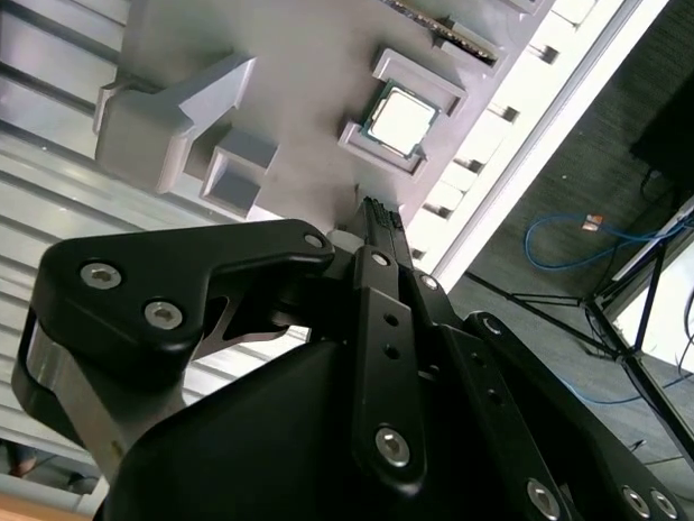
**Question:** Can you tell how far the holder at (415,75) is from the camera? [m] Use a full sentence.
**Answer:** The z-distance from the camera to the holder at (415,75) is 0.262 m.

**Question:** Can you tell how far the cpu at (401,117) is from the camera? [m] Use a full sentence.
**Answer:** The z-distance from the camera to the cpu at (401,117) is 0.272 m.

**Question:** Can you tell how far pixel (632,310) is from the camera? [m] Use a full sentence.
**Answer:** The z-distance from the camera to pixel (632,310) is 1.252 m.

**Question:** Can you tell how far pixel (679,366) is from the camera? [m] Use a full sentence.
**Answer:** The z-distance from the camera to pixel (679,366) is 1.371 m.

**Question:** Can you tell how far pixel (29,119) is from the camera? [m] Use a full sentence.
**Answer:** The z-distance from the camera to pixel (29,119) is 0.300 m.

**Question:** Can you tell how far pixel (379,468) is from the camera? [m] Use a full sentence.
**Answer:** The z-distance from the camera to pixel (379,468) is 0.062 m.

